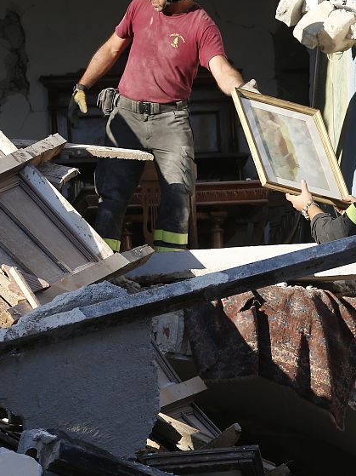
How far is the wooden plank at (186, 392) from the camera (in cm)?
1048.4
